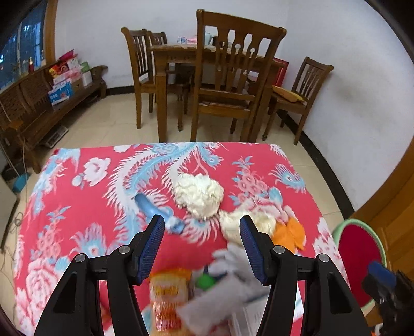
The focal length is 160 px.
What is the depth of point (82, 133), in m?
1.256
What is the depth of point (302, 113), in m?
1.169
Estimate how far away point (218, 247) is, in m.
0.187
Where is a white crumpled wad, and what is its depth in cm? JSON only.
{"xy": [199, 195], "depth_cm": 19.0}
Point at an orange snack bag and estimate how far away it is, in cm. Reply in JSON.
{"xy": [168, 297], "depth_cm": 12.1}
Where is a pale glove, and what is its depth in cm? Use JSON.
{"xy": [232, 261], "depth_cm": 14.2}
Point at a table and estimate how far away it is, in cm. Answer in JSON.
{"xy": [85, 204], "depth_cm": 19.8}
